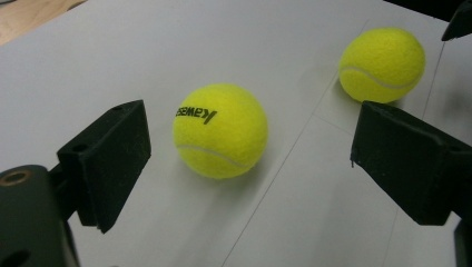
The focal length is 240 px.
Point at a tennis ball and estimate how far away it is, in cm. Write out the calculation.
Pixel: (220, 120)
Opposite edges: (214, 85), (227, 177)
Size in pixels = sqrt((227 - 214)^2 + (177 - 85)^2) = 93 px
Actual size: about 5.9 cm
Depth = focal length * actual size / size in pixels = 240 * 5.9 / 93 = 15.2 cm
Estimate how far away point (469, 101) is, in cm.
25.0
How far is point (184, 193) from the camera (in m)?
0.18
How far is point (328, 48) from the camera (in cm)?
28.0
